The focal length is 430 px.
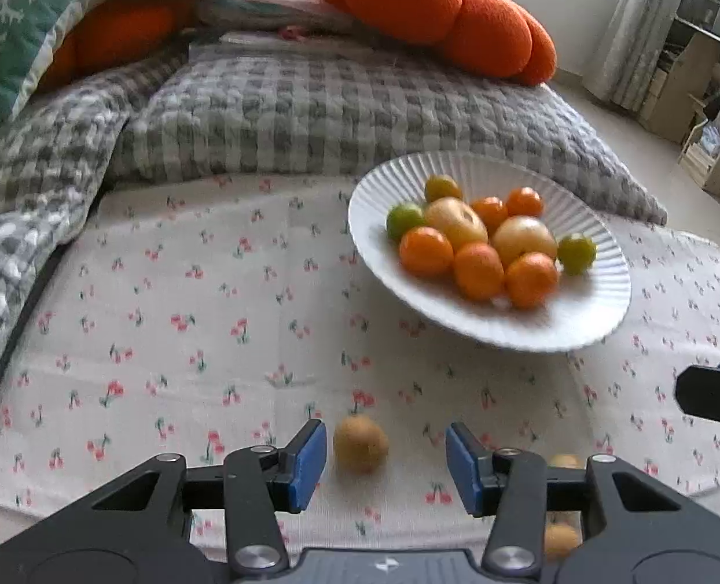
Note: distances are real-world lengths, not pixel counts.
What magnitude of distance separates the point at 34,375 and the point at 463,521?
28.4cm

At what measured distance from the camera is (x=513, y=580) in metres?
0.050

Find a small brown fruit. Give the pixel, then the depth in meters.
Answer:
(360, 446), 0.203 meters

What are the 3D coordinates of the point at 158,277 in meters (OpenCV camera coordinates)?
(-0.148, -0.013, 0.293)

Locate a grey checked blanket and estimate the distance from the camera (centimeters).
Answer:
(341,105), 37.6 centimeters

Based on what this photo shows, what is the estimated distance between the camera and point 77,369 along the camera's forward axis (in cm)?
23.5

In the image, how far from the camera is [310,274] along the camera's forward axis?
30.7 cm

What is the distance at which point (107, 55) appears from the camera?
419 mm

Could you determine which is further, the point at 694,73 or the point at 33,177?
the point at 694,73

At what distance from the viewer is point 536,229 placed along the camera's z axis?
0.292 m

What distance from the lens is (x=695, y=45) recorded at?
144.8 centimetres

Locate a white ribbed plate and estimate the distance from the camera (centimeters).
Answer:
(596, 313), 25.9 centimeters

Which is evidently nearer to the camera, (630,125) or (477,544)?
(477,544)

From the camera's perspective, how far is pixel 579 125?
43.4 cm

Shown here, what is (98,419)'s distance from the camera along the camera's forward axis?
0.215 metres

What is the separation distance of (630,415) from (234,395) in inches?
10.38

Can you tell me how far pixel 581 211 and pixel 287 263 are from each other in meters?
0.247

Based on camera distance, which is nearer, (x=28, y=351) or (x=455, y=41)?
(x=28, y=351)

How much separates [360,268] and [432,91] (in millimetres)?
226

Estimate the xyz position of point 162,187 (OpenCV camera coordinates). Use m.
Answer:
(-0.180, -0.098, 0.358)
